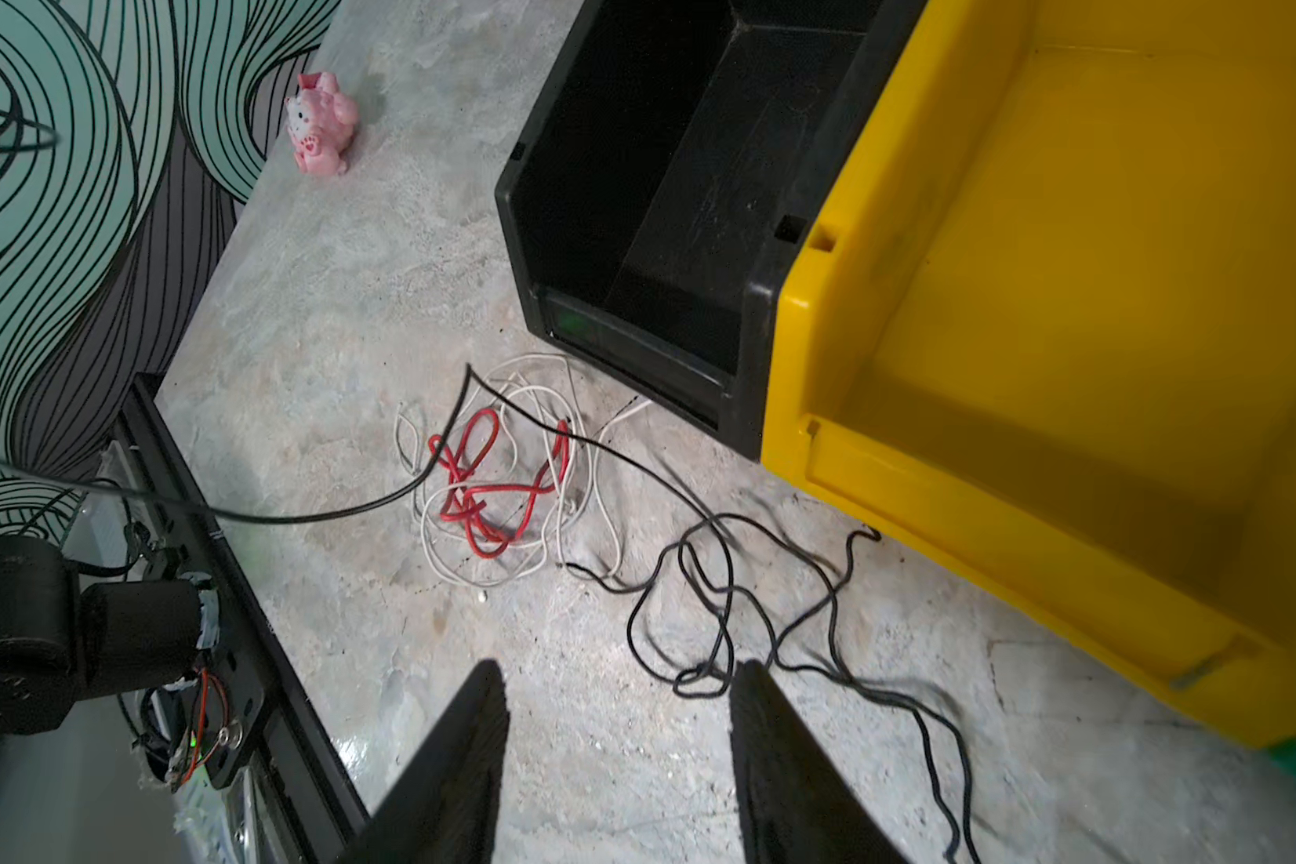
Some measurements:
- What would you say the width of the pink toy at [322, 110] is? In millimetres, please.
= 54
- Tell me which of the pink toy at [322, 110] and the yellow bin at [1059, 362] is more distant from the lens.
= pink toy
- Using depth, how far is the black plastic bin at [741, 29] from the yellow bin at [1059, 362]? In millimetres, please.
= 191
